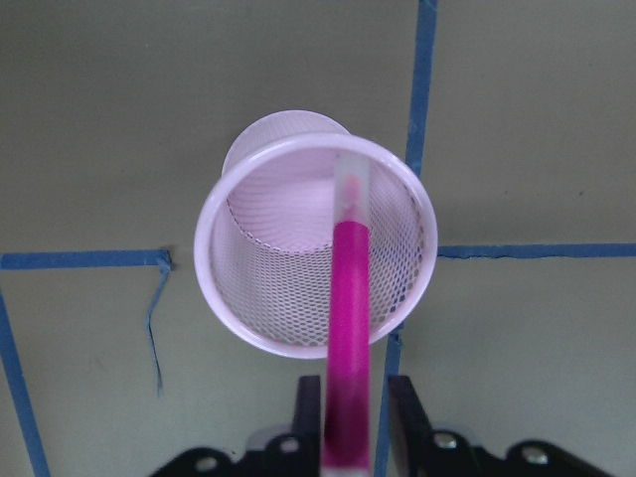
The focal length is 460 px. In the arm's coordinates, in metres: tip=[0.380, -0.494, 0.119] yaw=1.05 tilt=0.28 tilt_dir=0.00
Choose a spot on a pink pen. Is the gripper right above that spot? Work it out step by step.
Pink pen: pixel (345, 449)
Where the gripper would land: (354, 404)
Gap right in the picture ≈ -0.006 m
Gap up in the picture ≈ -0.001 m
Picture right, in the arm's axes = (cos(yaw), sin(yaw)) = (cos(1.05), sin(1.05)) = (0.498, 0.867)
Picture up, in the arm's axes = (-sin(yaw), cos(yaw)) = (-0.867, 0.498)
Move = gap right * picture right + gap up * picture up = -0.006 * (0.498, 0.867) + (-0.001) * (-0.867, 0.498) = (-0.002, -0.006) m
Target = tip + move = (0.380, -0.494) + (-0.002, -0.006) = (0.378, -0.500) m
Length of the move = sqrt((-0.002)^2 + (-0.006)^2) = 0.006 m
Lined up (within 0.02 m)? 0.006 < 0.02, so yes
